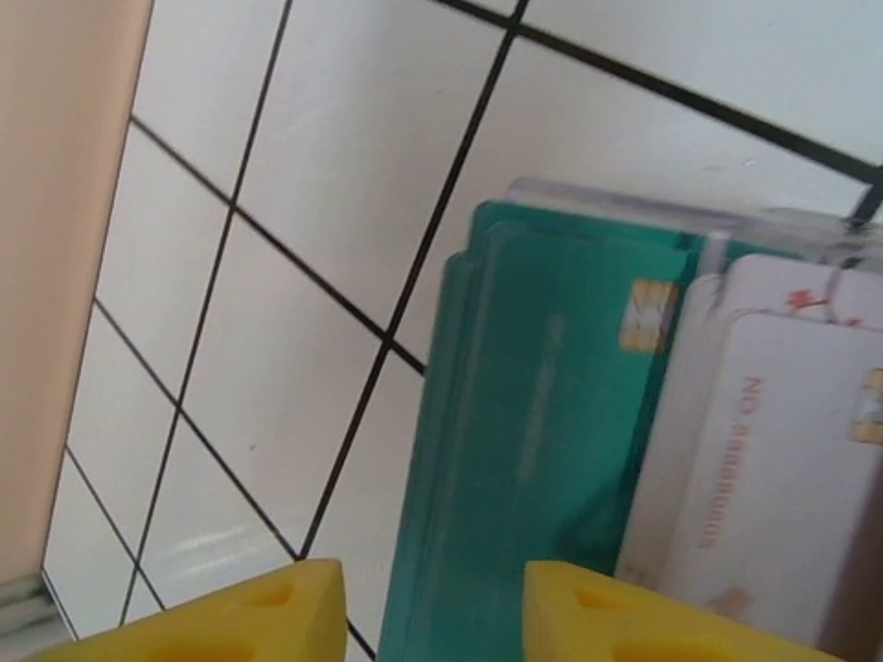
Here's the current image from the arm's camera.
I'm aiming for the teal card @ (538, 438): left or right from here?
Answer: The teal card @ (538, 438)? right.
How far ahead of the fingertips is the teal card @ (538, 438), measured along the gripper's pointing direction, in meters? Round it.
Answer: Approximately 0.03 m.
